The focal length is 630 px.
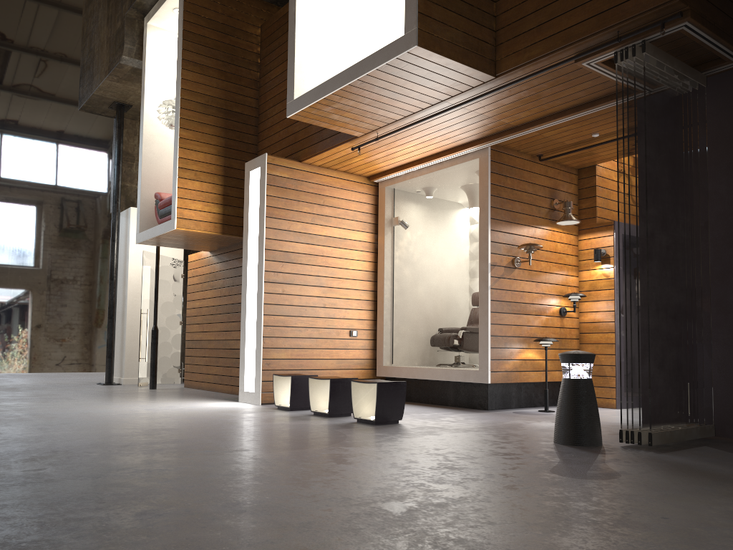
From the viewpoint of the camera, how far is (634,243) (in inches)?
186

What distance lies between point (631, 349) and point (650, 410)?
45cm

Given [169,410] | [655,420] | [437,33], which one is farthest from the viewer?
[169,410]

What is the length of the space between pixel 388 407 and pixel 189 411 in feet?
7.59

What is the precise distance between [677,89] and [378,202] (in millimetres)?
4523

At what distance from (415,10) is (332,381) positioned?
3423 mm

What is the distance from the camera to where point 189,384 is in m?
10.6

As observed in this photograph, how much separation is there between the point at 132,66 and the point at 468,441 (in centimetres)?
836

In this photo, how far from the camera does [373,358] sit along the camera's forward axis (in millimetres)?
8690

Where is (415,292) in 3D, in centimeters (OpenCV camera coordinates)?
(69, -20, 897)

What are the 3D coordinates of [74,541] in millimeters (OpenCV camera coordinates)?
(-1019, 818, 2215)

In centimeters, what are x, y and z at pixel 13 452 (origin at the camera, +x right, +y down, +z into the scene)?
(-223, 92, 401)

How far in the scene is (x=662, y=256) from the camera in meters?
4.71

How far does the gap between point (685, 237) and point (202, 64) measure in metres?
6.59

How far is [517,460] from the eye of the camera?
3.97 meters

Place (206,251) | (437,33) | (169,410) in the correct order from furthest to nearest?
(206,251) → (169,410) → (437,33)

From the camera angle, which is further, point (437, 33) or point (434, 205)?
point (434, 205)

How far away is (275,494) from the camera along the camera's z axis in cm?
296

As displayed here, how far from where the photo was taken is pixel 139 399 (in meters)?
8.24

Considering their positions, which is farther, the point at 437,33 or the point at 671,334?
the point at 437,33

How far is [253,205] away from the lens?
8.01 metres

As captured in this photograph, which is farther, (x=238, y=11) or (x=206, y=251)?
(x=206, y=251)

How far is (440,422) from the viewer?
19.7 ft
